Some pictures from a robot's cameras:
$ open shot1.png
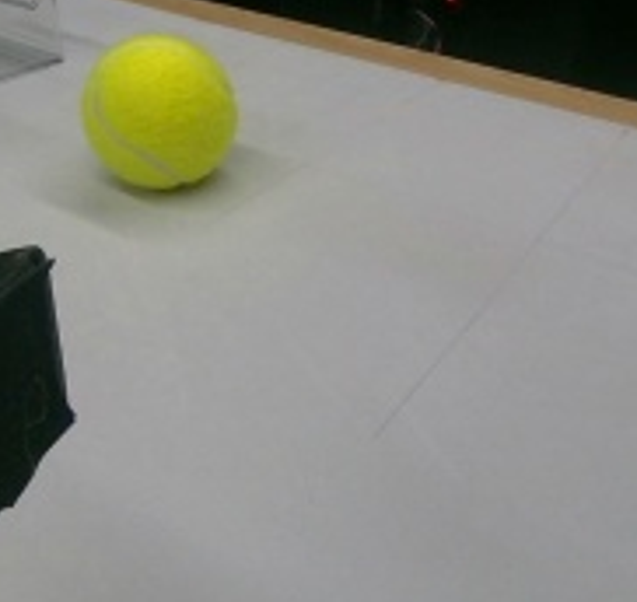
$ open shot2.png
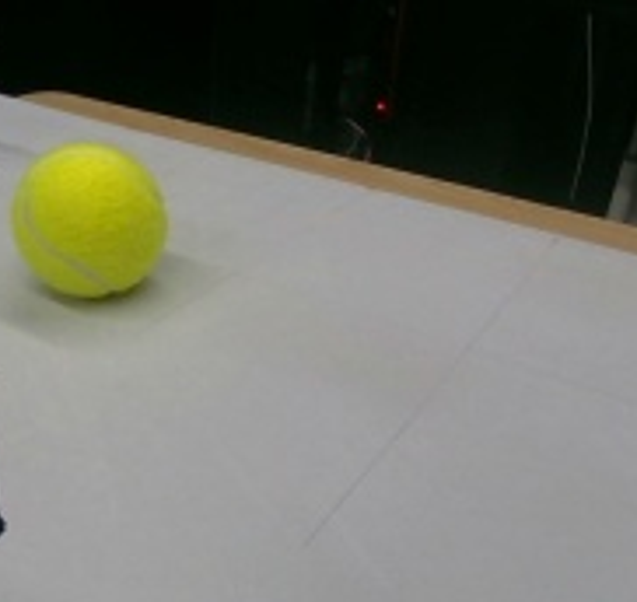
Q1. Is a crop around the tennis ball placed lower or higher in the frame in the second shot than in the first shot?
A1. Lower.

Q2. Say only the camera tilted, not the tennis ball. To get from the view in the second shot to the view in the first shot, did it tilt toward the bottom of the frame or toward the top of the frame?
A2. Toward the bottom of the frame.

